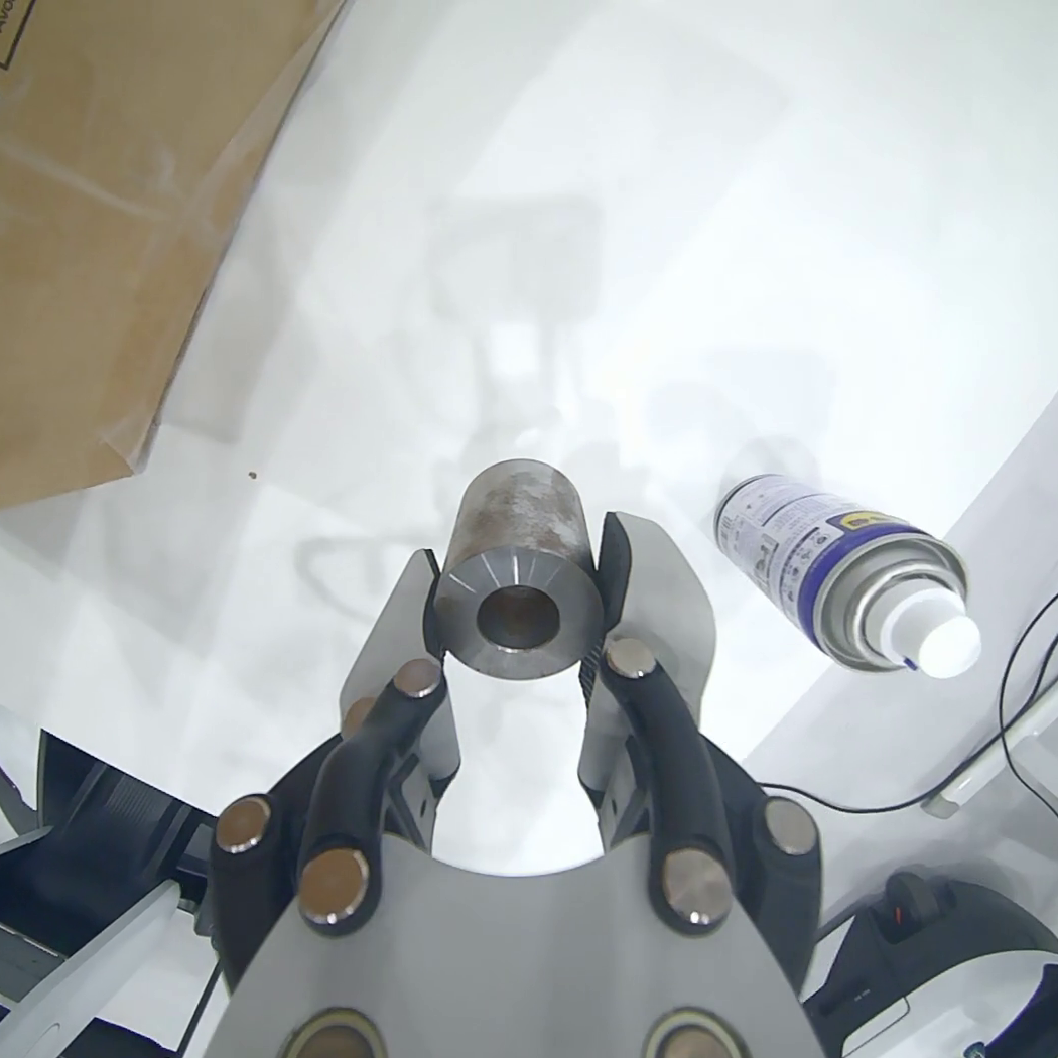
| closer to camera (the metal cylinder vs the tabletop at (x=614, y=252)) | The metal cylinder. |
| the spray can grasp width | 5 centimeters. |
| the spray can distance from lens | 14 centimeters. |
